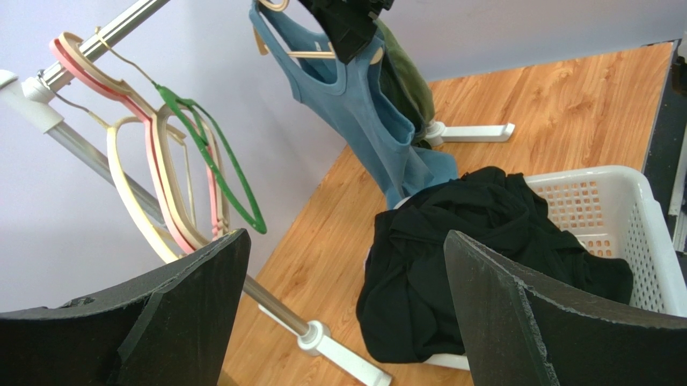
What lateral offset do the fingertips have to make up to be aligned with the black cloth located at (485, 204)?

Right by 0.179 m

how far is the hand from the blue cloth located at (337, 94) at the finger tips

About 0.378 m

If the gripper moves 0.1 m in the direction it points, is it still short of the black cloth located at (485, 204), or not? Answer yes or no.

Yes

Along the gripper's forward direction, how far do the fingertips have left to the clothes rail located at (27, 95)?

About 0.212 m

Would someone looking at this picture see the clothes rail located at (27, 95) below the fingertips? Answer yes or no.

No

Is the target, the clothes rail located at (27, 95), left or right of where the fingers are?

Left

